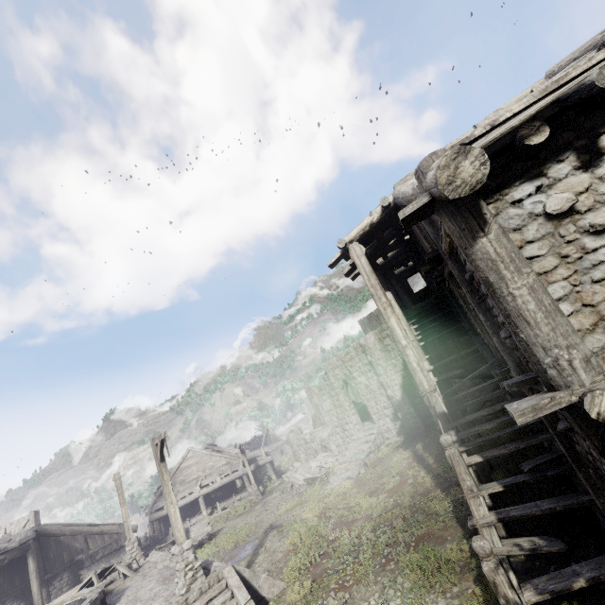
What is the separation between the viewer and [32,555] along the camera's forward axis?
18797 millimetres

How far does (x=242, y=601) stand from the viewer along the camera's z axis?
8844 mm

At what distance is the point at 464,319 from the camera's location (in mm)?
10383

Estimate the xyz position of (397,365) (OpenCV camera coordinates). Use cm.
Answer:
(656, 434, 2088)

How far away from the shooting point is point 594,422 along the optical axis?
3.09 meters

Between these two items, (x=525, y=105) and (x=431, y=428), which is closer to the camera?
(x=525, y=105)

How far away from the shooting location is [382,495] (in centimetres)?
1530

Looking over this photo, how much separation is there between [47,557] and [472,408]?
28.8m

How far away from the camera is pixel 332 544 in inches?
465

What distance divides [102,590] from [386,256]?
1745 cm

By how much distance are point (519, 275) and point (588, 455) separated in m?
2.95

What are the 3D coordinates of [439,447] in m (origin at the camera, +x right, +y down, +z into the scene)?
(7.75, 8.24, 17.17)

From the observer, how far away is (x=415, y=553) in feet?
26.8

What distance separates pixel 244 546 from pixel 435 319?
51.0ft

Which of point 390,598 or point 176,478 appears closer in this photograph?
point 390,598

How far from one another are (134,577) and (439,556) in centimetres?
1417

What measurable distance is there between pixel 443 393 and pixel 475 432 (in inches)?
74.3

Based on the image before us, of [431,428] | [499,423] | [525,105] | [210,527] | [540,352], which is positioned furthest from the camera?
[210,527]

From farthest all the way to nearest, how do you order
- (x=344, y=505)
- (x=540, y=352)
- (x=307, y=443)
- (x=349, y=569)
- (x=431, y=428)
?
(x=307, y=443)
(x=431, y=428)
(x=344, y=505)
(x=349, y=569)
(x=540, y=352)

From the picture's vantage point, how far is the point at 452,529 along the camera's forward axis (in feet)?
29.8

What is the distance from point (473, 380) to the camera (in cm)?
1702

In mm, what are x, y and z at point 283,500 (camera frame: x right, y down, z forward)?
(-1410, 14413, 22016)

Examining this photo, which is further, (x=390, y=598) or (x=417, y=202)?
(x=390, y=598)
